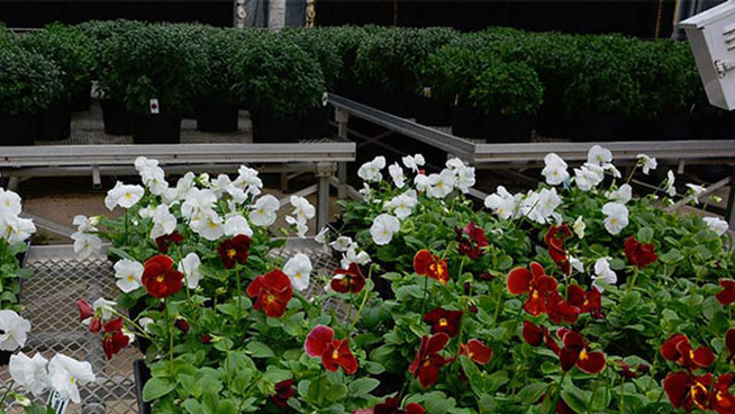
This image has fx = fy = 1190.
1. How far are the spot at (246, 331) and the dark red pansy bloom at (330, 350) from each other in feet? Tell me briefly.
Around 0.7 feet, point to point.
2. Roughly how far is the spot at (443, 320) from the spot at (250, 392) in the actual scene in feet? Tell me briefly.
Straight line: 0.7 feet.
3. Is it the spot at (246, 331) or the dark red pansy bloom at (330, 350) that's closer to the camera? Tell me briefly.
the dark red pansy bloom at (330, 350)
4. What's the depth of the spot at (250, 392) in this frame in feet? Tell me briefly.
Estimated at 4.2 feet.
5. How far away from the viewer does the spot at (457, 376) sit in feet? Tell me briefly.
4.4 feet from the camera.
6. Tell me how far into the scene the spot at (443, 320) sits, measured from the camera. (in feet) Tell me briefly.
It's about 4.2 feet away.
